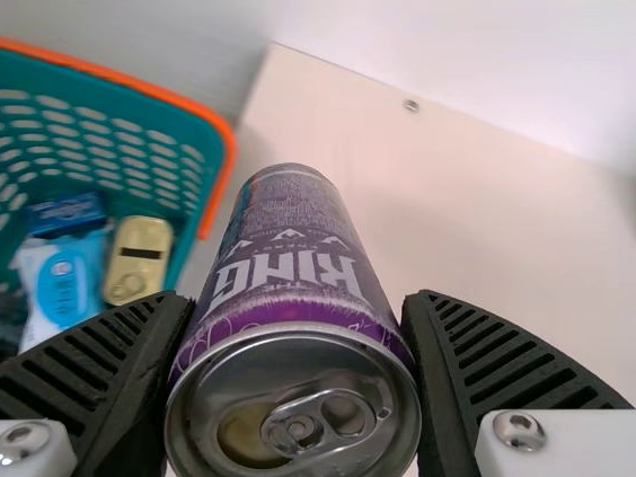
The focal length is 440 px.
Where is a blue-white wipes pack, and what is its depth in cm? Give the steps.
Location: (60, 270)
Opposite edges: (26, 292), (99, 290)
Size in the image = √((99 − 26)² + (292 − 290)²) = 73 px
True size ≈ 6.7 cm
Distance from the camera = focal length × true size ÷ size in the image = 440 × 6.7 ÷ 73 = 40.4 cm
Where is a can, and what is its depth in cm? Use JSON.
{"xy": [292, 425], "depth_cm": 9.5}
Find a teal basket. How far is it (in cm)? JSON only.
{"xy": [56, 130], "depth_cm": 43.5}
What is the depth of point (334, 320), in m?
0.09
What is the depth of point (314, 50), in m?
0.48
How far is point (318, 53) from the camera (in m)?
0.49
